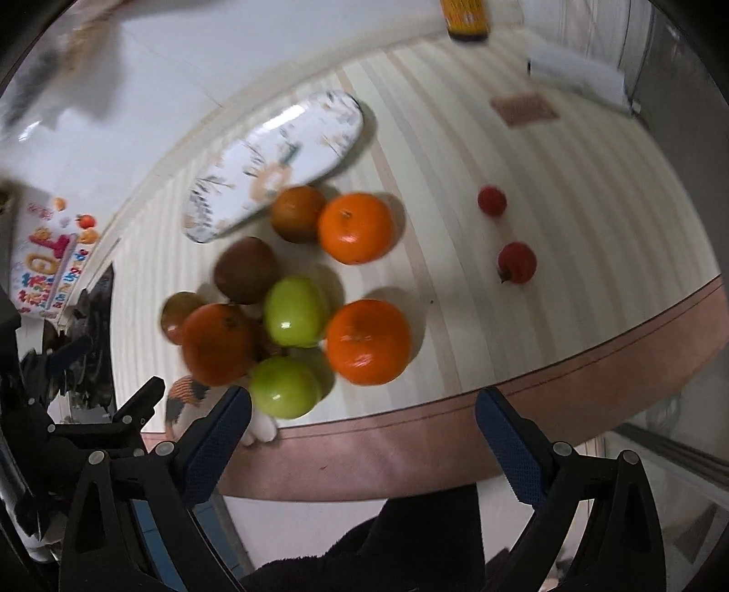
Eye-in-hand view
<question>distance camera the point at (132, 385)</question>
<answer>371 mm</answer>
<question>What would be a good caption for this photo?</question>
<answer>Assorted round fruits and a patterned oval plate rest on a striped tabletop beneath a robot gripper.</answer>
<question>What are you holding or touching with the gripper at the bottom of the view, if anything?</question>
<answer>The gripper at the bottom is open with nothing between its fingers.</answer>
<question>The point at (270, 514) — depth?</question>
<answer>1010 mm</answer>
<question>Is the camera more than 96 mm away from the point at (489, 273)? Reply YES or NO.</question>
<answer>YES</answer>
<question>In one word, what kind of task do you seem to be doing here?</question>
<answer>Sorting</answer>
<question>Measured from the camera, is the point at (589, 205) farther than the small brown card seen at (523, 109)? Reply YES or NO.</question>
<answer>NO</answer>
